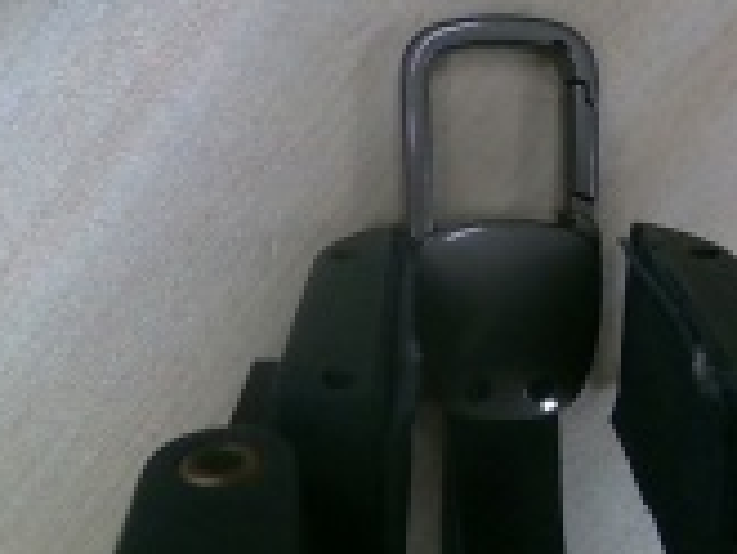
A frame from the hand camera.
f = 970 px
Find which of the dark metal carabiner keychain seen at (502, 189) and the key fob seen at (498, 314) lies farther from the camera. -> dark metal carabiner keychain
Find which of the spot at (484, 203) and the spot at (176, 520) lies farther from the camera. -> spot at (484, 203)
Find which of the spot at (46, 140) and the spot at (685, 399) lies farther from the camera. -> spot at (46, 140)
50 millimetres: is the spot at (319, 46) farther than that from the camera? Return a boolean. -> True
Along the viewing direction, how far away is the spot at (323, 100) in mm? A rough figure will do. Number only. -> 107
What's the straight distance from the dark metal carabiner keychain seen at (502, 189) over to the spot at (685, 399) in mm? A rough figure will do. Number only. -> 39
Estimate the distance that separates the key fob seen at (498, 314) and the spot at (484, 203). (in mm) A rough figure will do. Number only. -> 23
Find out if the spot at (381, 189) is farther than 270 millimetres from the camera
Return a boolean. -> False
